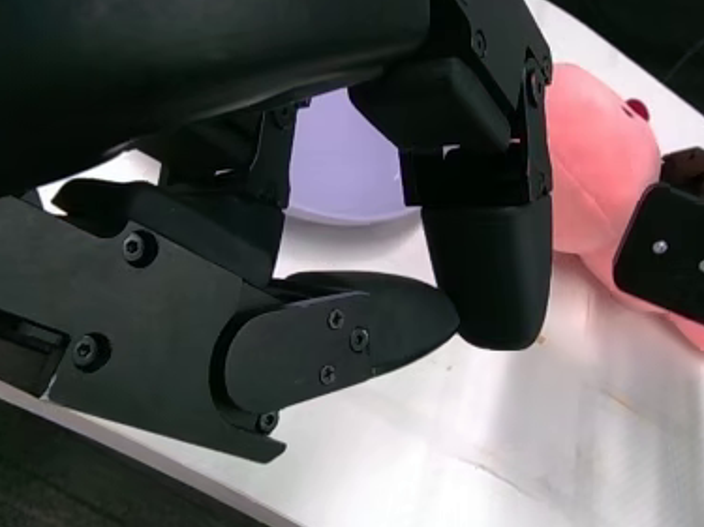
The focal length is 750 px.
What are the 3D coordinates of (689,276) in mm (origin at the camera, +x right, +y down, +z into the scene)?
(145, 6, 306)

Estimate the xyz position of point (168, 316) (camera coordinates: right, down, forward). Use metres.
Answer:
(-0.024, 0.007, 0.102)

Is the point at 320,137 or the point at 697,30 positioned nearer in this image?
the point at 320,137

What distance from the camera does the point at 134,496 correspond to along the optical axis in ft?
3.263

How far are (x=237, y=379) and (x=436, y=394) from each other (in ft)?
0.915

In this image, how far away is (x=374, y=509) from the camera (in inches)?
12.97

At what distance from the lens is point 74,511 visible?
3.131 feet

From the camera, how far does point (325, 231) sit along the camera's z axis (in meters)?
0.398

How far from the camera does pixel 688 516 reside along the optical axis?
420 mm

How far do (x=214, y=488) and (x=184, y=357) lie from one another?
221 mm

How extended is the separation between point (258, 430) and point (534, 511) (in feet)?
0.953

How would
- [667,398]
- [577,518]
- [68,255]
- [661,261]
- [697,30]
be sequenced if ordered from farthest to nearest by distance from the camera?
1. [697,30]
2. [667,398]
3. [577,518]
4. [661,261]
5. [68,255]

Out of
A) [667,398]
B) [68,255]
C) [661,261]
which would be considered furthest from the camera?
[667,398]

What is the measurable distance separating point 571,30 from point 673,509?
0.442 m

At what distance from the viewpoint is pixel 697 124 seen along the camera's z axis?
71.2cm

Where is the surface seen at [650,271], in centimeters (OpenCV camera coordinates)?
(13.1, 0.3, 31.4)

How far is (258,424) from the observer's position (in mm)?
117

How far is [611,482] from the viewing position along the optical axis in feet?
1.324

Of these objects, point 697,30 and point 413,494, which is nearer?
point 413,494

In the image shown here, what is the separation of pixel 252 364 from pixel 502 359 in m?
0.319

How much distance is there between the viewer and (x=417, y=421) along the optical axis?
1.194 feet

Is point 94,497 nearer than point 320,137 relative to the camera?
No

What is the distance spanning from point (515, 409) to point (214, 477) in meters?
0.170
